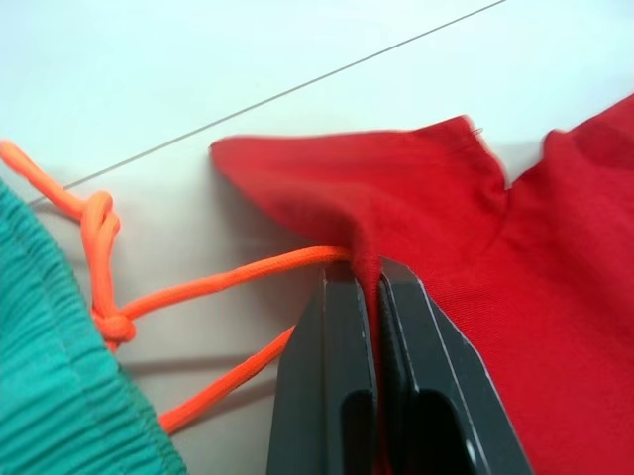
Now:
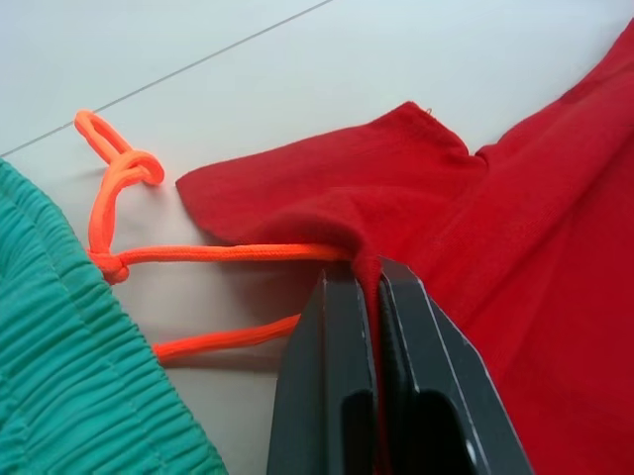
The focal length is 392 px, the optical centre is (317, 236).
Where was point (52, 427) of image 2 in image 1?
out of view
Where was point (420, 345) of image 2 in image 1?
on the gripper
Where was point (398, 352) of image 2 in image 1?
on the gripper
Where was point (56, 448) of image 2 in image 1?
out of view
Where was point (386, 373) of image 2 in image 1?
on the gripper
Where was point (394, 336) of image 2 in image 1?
on the gripper
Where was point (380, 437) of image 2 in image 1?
on the gripper
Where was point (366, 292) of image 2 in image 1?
on the gripper
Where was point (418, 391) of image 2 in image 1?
on the gripper
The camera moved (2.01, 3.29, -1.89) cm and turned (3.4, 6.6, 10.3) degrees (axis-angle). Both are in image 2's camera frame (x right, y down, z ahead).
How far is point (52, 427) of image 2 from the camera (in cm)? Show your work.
Match in image 1: out of view, so can't triangulate
Depth by eye ≈ 7.3 cm
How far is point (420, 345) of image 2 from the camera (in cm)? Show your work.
Match in image 1: it moves with the camera, so can't triangulate
Depth by eye ≈ 6.2 cm
